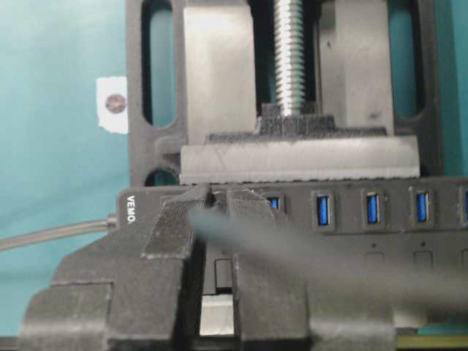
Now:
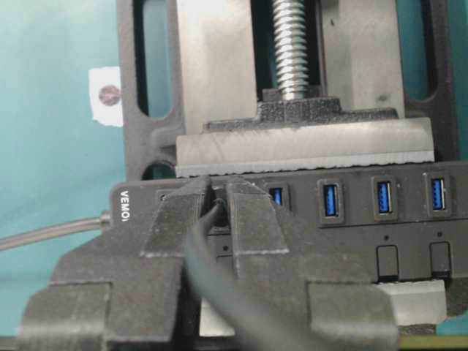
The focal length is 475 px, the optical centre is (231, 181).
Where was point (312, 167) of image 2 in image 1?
[307, 179]
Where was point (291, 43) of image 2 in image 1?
[290, 63]
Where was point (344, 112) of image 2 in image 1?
[337, 129]
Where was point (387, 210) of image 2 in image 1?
[375, 221]
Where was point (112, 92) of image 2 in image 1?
[118, 101]
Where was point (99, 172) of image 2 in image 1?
[103, 177]
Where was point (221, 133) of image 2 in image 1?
[222, 144]
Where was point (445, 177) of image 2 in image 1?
[429, 191]
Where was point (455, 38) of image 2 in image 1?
[442, 62]
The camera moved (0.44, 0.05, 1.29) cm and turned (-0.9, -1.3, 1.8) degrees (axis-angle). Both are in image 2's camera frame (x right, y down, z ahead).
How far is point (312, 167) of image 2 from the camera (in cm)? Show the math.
In image 1: (307, 179)
Lens distortion: small
Corrected for the turn = (307, 179) rotated by (0.9, 1.3, -1.8) degrees = (318, 169)
Disparity in x = 318 - 312 = 6 px, too small to triangulate
Estimated depth ≈ 18.7 cm
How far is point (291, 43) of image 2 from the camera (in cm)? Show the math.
In image 1: (290, 63)
Lens distortion: small
Corrected for the turn = (290, 63) rotated by (0.9, 1.3, -1.8) degrees = (297, 53)
Disparity in y = 53 - 43 = 10 px
Pixels from centre = 53 - 181 = -128 px
Depth = (focal length * move down - pixels from centre * move ahead) / disparity = (475 * 0.05 - (-128) * 1.29) / 10 = (23.75 - (-165.12)) / 10 = 188.87 / 10 = 18.9 cm
